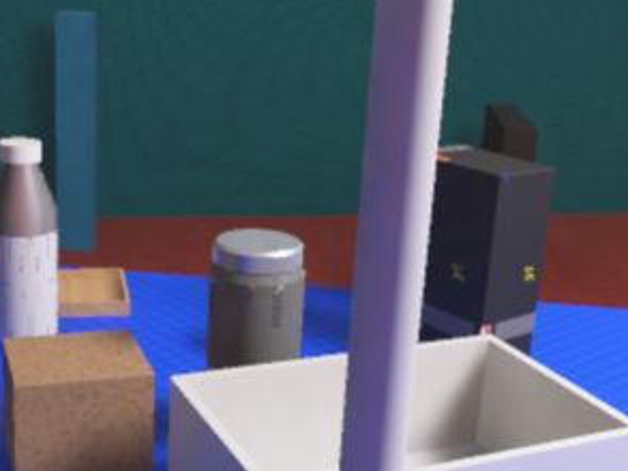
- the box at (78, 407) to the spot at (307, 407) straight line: 137 mm
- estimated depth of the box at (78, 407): 603 mm
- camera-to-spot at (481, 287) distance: 771 mm
